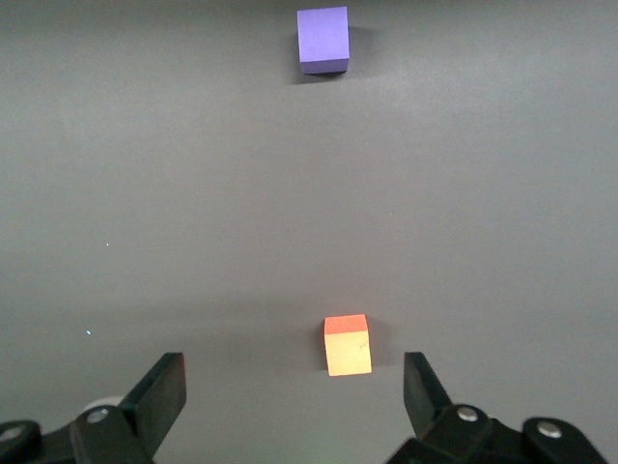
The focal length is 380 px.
* **Euclidean distance the orange block at (347, 344) to the purple block at (323, 39):** 40.0cm
* **Euclidean distance the spot at (167, 245) to the spot at (133, 166):** 12.6cm
* **Euclidean distance the spot at (435, 341) to the spot at (187, 101):** 51.4cm
* **Euclidean distance the spot at (241, 274) to the spot at (126, 35):** 37.7cm
* **viewer distance to the purple block at (323, 39):** 45.6cm
